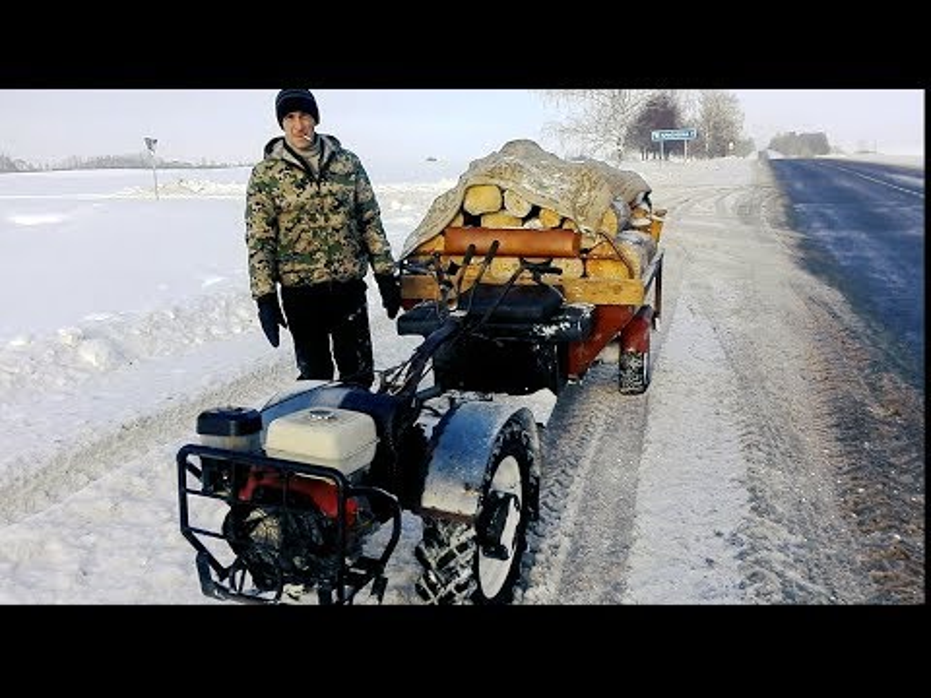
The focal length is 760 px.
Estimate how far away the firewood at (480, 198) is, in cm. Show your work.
Edge pixels: (463, 200), (503, 200)
Actual size ≈ 27.7 cm
Size in pixels = 503 - 463 = 40 px
Distance = focal length · actual size / size in pixels = 760 · 27.7 / 40 = 526.3 cm
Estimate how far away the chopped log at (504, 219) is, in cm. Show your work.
Edge pixels: (480, 220), (521, 219)
Actual size ≈ 28.9 cm
Size in pixels = √((521 - 480)² + (220 - 219)²) = 41 px
Distance = focal length · actual size / size in pixels = 760 · 28.9 / 41 = 535.7 cm
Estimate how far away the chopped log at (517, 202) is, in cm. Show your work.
Edge pixels: (502, 194), (531, 212)
Actual size ≈ 22.7 cm
Size in pixels = √((531 - 502)² + (212 - 194)²) = 34 px
Distance = focal length · actual size / size in pixels = 760 · 22.7 / 34 = 507.4 cm
